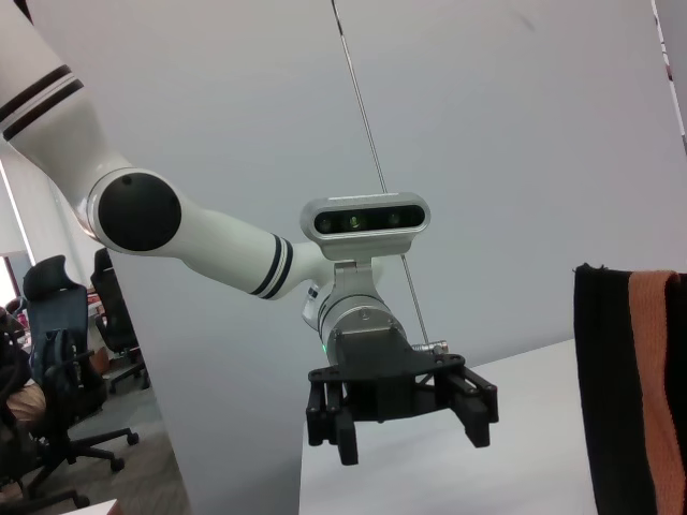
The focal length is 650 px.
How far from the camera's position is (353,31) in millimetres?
863

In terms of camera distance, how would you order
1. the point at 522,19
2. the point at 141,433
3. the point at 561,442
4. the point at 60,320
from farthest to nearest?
the point at 141,433 → the point at 60,320 → the point at 522,19 → the point at 561,442

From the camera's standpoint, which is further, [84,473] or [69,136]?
[84,473]

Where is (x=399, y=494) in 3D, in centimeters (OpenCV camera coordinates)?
(4.5, 21.6, 60.1)

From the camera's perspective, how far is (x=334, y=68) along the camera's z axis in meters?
0.867

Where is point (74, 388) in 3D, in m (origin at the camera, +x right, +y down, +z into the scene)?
(-1.174, 0.552, 2.788)

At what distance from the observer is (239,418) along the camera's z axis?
3.040ft

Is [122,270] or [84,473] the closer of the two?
[122,270]

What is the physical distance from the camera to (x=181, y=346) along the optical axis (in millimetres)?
913

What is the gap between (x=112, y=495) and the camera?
99.14 inches

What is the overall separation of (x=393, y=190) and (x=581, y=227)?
263mm

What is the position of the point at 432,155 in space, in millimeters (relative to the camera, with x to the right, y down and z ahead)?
(110, -142, 882)

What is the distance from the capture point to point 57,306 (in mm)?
2736

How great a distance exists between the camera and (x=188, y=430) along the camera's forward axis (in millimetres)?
928

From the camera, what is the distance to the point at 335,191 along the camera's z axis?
887 millimetres

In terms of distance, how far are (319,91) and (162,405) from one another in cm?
48.9

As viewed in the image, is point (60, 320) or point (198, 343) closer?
point (198, 343)

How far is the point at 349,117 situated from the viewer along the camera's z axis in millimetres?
875

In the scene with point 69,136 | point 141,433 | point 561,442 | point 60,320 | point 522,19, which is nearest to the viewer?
point 69,136

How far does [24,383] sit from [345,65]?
7.269 ft

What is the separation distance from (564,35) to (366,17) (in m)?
0.262

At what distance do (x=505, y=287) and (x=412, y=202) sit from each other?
44.8 cm

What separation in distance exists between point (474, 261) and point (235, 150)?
36.0 centimetres
